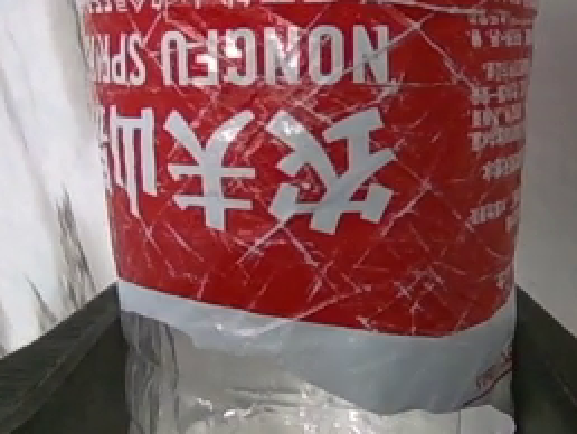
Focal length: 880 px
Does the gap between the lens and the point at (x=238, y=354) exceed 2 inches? yes
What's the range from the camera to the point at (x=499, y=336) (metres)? Close to 0.105 metres.
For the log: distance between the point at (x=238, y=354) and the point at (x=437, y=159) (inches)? approx 1.2 inches
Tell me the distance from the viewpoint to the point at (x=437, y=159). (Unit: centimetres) 9.3 centimetres or so.
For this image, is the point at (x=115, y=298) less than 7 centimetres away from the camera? no
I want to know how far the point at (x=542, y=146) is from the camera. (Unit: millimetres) It's roughly 169 millimetres from the lens.
